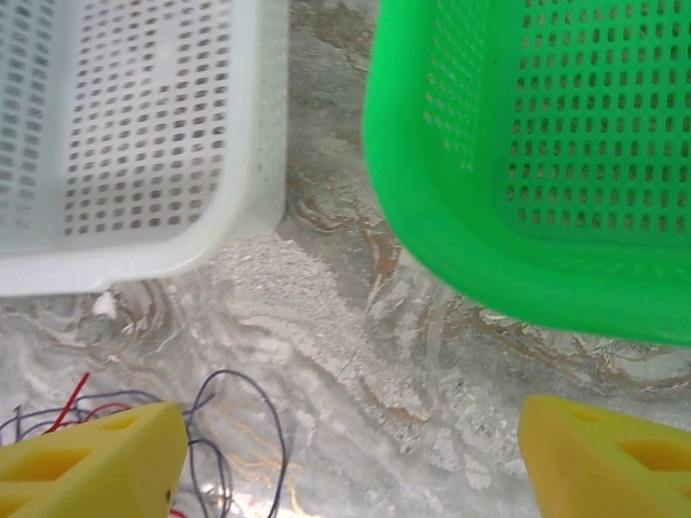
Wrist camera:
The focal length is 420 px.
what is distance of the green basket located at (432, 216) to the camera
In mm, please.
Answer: Roughly 130 mm.
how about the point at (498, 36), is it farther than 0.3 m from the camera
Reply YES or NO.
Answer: NO
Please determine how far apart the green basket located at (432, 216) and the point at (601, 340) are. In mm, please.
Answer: Straight line: 123 mm.
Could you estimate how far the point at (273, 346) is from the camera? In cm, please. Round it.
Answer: Estimated at 24 cm.
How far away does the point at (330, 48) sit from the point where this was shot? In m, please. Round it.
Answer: About 0.26 m.
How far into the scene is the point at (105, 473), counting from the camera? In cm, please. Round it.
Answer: Somewhere near 7 cm.
